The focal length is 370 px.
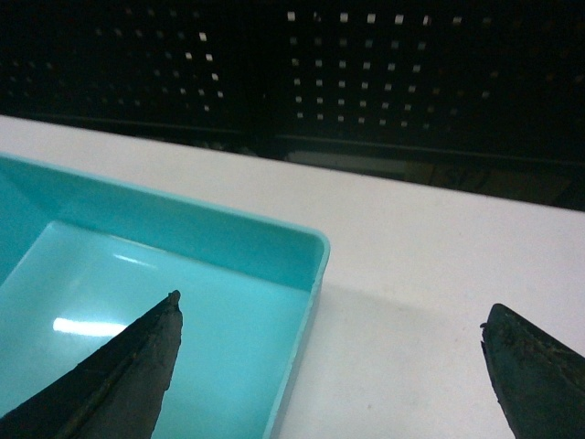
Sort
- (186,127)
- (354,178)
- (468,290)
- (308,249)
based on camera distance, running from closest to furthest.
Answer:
(308,249) < (468,290) < (354,178) < (186,127)

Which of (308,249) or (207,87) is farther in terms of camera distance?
(207,87)

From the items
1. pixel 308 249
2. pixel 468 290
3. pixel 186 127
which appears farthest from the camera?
pixel 186 127

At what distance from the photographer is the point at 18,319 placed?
338 millimetres

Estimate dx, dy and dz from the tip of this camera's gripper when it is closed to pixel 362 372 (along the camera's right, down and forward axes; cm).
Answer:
(4.1, 9.2, 18.6)

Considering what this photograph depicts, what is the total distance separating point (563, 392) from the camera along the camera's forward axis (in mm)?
71

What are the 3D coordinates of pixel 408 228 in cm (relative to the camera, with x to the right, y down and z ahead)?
(10.5, 0.1, 35.1)

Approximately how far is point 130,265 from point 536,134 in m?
0.637

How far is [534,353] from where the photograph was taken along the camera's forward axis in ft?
0.257

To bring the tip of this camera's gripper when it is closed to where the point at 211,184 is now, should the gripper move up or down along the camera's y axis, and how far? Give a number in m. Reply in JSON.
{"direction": "up", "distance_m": 0.070}

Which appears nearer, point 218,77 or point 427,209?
point 427,209

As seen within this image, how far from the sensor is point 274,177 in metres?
0.398

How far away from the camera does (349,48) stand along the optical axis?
21.14 inches

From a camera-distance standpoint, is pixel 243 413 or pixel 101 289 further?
pixel 101 289

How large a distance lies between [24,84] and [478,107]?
86.2 centimetres

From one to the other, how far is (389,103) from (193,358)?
502mm

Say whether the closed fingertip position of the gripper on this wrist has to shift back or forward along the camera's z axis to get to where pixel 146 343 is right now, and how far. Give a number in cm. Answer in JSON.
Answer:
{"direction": "back", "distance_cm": 2.2}

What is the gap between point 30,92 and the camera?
2.465 ft

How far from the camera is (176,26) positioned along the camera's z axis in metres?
0.560

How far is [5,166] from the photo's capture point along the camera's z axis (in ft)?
1.022

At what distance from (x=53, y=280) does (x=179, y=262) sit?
5.00 inches

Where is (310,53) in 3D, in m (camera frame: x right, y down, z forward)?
(0.017, -0.266, 0.557)

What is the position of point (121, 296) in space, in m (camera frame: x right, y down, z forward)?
(-0.165, 0.065, 0.338)

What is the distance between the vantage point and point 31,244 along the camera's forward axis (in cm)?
37.1

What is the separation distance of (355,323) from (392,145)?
0.470 m

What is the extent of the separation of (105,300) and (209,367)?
0.123 m

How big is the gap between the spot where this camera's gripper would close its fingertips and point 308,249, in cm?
15.3
